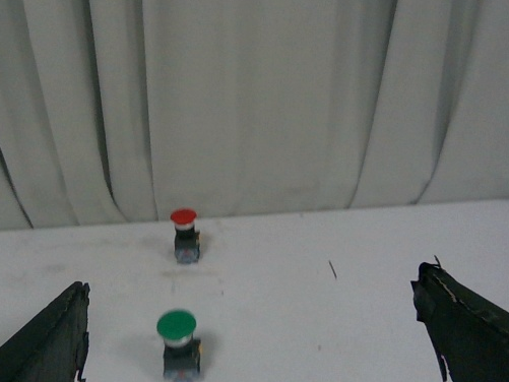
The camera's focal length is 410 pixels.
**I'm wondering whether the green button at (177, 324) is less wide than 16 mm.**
No

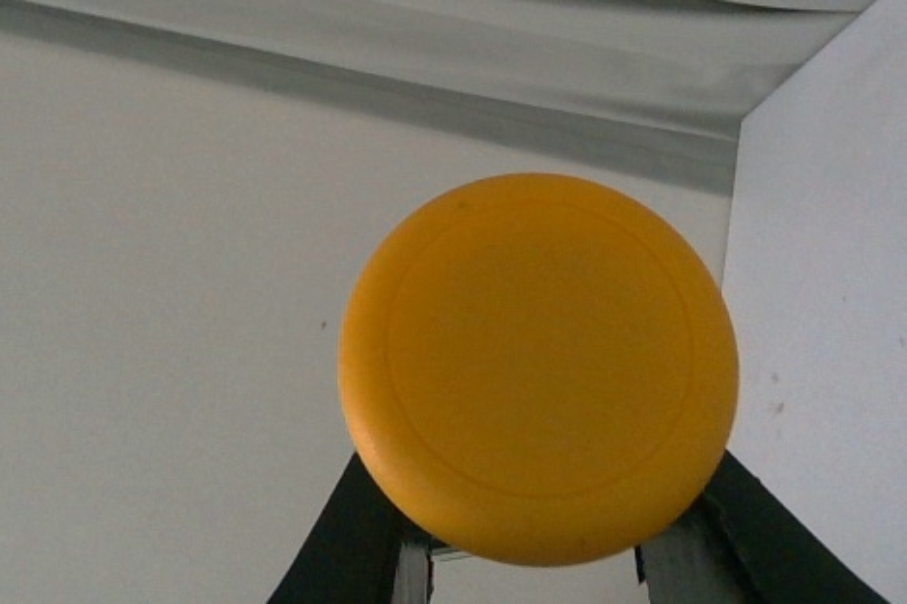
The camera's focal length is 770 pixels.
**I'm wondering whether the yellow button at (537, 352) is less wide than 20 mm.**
No

